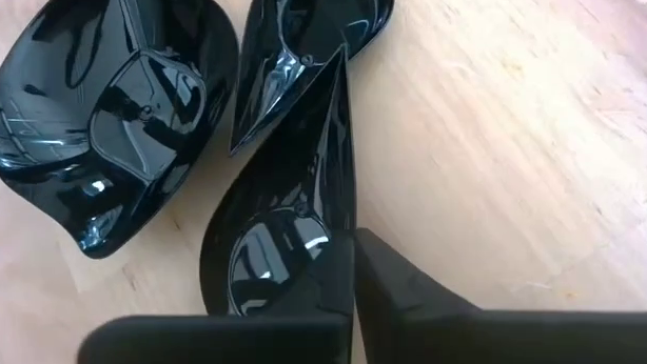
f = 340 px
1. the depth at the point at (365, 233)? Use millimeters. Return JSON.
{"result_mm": 101}
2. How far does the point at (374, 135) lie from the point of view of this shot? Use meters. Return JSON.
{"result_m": 0.124}
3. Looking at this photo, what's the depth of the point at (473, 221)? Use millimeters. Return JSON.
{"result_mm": 114}
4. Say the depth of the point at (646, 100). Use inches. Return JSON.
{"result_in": 4.6}
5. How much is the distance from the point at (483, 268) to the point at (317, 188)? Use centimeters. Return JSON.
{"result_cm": 6.0}
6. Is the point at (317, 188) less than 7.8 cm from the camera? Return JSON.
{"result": false}
